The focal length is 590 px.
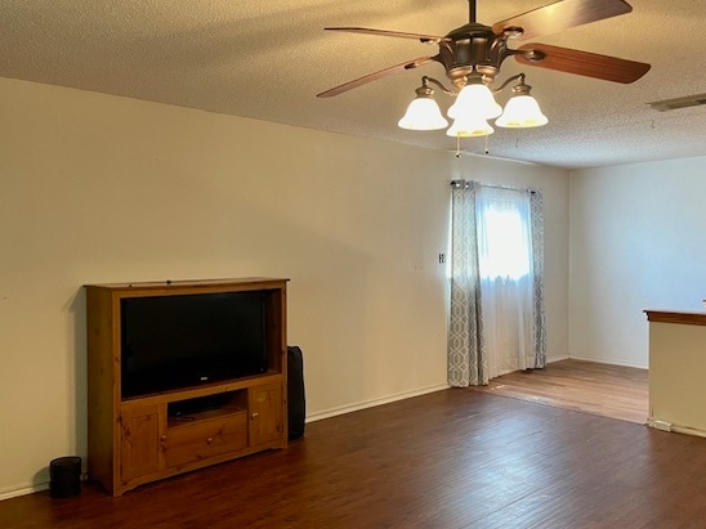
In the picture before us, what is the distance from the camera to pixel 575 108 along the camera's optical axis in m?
3.93

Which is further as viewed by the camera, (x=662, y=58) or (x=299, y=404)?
(x=299, y=404)

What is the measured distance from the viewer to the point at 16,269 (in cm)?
334

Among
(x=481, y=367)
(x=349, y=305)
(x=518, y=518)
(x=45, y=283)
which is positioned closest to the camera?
(x=518, y=518)

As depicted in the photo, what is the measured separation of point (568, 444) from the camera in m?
3.96

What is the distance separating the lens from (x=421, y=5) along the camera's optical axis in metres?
2.31

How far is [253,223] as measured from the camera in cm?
433

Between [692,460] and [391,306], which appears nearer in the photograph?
[692,460]

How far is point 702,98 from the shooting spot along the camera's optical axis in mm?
3614

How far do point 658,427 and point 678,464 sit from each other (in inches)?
29.5

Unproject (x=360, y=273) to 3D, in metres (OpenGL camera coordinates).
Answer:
(0.06, -0.08, -4.99)

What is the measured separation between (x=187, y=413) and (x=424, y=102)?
2487 mm

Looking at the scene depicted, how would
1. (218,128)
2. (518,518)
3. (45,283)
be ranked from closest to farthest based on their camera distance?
(518,518)
(45,283)
(218,128)

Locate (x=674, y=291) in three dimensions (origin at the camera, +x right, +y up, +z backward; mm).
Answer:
(3451, -291, -6227)

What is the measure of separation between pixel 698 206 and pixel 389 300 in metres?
3.48

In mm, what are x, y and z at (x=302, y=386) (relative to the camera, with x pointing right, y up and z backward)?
(-365, -881, -4255)

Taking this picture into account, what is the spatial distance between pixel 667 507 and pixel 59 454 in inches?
132

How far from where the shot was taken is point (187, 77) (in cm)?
329

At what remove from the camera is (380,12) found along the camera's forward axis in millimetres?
2386

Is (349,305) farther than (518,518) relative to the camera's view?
Yes

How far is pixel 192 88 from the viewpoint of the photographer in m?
3.49

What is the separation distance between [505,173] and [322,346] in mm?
2979

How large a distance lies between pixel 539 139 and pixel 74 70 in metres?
3.61
